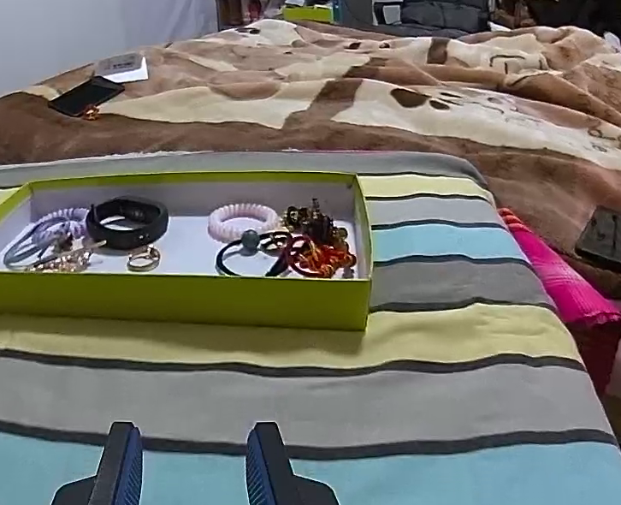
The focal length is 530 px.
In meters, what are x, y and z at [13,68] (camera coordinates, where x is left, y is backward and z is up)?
(1.020, -1.594, 0.698)

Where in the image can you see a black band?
(127, 223)

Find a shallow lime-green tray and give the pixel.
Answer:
(151,303)

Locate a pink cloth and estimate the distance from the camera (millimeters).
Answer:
(579, 299), 459 millimeters

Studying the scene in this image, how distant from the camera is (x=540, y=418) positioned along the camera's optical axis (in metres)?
0.230

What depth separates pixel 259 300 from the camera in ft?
0.916

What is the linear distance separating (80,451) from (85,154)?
64.3 cm

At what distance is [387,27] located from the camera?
2.274 m

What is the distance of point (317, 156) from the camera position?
0.517 metres

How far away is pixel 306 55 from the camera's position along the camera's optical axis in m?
1.213

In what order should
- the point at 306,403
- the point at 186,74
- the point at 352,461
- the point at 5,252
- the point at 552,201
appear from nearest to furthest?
the point at 352,461, the point at 306,403, the point at 5,252, the point at 552,201, the point at 186,74

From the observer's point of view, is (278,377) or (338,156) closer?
(278,377)

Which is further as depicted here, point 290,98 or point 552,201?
point 290,98

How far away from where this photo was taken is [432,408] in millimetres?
238

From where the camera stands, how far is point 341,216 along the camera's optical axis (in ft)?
1.333

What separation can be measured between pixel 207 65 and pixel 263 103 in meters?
0.328

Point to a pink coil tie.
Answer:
(243,222)

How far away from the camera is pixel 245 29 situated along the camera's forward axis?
1612mm

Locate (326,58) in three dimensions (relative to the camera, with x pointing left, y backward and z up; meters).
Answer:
(-0.054, -1.205, 0.461)

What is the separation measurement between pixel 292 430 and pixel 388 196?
0.262 m

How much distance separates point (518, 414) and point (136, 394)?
188mm
